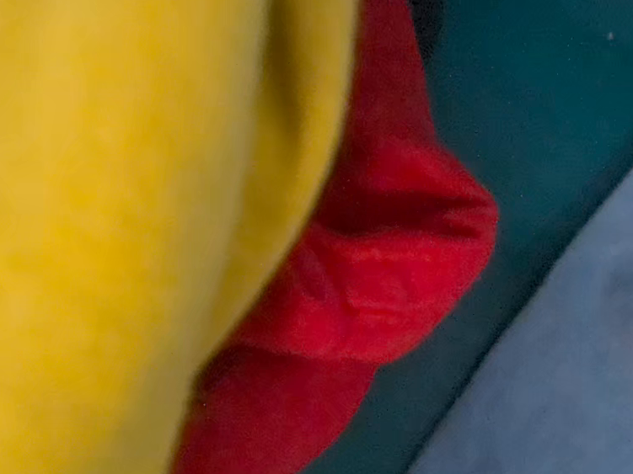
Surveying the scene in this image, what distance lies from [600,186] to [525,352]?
0.040m

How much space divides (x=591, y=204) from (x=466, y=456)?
0.059 metres

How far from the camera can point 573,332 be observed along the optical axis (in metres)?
0.111

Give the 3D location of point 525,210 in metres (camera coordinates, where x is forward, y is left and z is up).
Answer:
(0.119, -0.045, 0.006)

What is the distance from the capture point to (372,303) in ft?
0.238

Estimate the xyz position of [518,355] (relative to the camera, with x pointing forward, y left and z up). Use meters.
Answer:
(0.111, -0.042, -0.023)

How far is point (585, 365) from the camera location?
10.9cm

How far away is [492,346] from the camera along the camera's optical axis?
0.112 metres

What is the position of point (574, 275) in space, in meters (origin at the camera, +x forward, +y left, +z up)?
(0.113, -0.055, -0.007)

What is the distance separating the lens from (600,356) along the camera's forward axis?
10.9cm

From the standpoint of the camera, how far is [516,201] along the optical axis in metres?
0.119

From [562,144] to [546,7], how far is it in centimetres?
3.0

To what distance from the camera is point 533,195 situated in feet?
0.392

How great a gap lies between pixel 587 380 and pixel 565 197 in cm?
3.8

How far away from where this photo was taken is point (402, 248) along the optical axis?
73 millimetres

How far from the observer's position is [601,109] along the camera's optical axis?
0.404 ft
